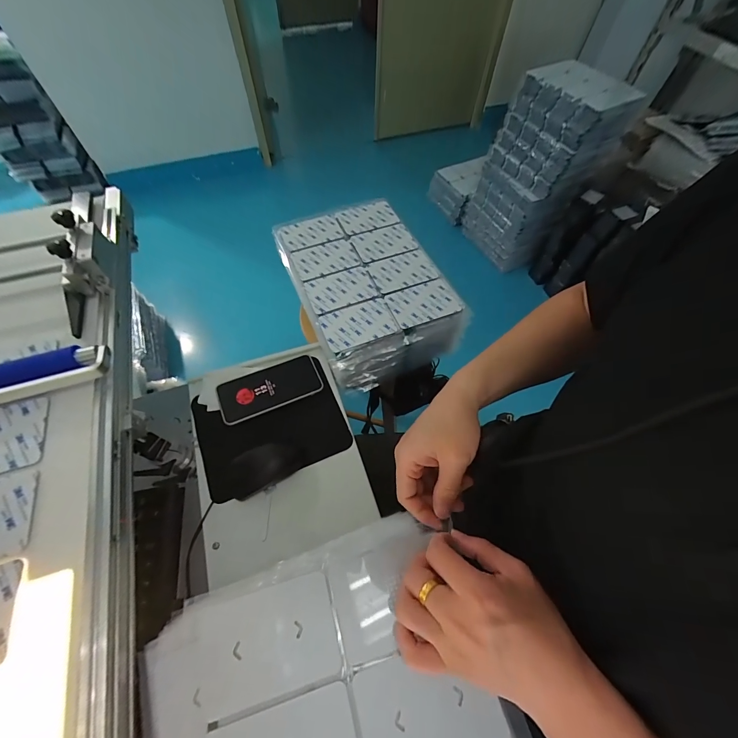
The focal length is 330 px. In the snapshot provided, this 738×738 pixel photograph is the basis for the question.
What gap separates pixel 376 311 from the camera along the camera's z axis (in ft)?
1.85

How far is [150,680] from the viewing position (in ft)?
0.93

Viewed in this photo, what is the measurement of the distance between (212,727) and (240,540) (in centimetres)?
19.8

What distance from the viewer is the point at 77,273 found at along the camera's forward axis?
42.1 centimetres

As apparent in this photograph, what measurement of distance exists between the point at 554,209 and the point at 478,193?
369mm

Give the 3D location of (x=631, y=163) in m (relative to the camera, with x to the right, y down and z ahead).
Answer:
(1.024, -0.800, 1.290)

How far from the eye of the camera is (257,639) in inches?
11.47

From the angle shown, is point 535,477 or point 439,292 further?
point 439,292

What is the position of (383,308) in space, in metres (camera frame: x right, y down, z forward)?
(0.024, -0.105, 0.570)

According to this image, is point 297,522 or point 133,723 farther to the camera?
point 297,522

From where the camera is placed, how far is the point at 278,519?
18.27 inches

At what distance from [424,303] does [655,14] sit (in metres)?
2.07

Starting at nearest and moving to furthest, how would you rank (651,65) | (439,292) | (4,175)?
(439,292)
(651,65)
(4,175)

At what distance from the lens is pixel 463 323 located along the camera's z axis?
0.58 meters

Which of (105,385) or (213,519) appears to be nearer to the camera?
(105,385)

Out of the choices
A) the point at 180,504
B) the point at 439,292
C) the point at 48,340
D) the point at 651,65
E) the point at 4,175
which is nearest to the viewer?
the point at 48,340

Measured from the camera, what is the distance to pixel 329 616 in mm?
303

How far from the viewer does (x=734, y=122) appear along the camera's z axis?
3.556ft

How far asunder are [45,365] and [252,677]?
37.6cm

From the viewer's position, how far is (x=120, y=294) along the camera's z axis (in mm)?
466

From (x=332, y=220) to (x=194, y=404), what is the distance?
44.4 cm

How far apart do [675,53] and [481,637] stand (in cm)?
229.0

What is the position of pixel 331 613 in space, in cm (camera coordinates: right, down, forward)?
(-3.5, 22.5, 30.5)
